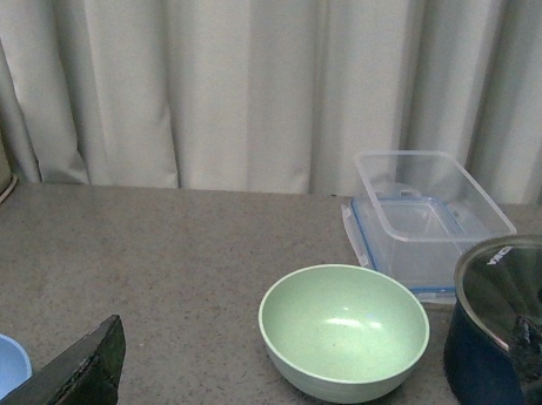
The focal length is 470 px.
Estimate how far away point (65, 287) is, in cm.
50.6
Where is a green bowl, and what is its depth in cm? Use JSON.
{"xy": [343, 328], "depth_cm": 43.0}
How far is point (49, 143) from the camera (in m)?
0.666
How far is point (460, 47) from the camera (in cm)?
57.8
